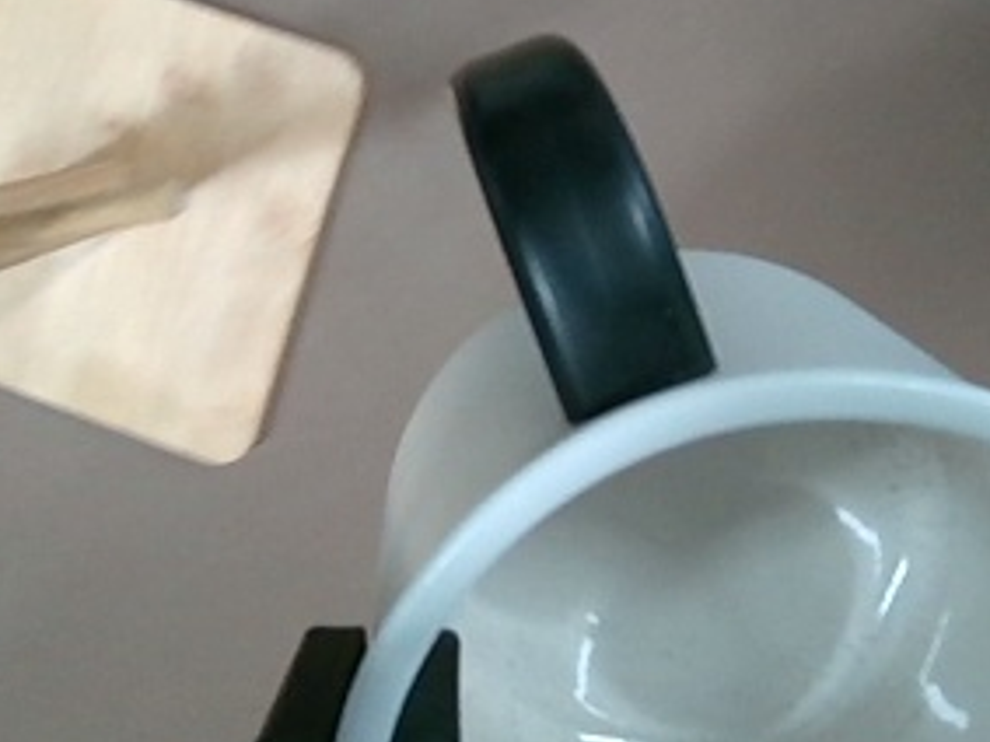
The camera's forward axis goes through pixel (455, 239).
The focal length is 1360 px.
Output the position of the black loop handle relative to the camera: x, y, z in cm, axes x right, y down, z forward.

(1.1, -0.6, 13.3)

Determine the vector, in cm, from the camera's origin to the cup, with components along x right, y down, z forward.

(4.8, 5.3, 21.4)

